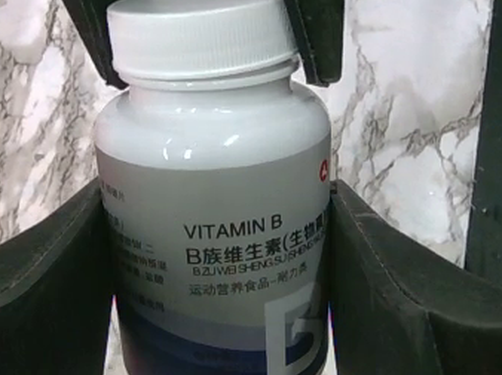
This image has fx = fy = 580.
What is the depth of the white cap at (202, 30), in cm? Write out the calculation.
True size ≈ 3.4 cm
Edge pixels: (112, 43), (288, 19)
Size in the image = sqrt((288 - 112)^2 + (43 - 19)^2) = 178 px
Depth = focal length * true size / size in the image = 580 * 3.4 / 178 = 11.1 cm
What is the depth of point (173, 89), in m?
0.10
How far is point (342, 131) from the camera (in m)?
0.37
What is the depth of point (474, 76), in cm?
37.1
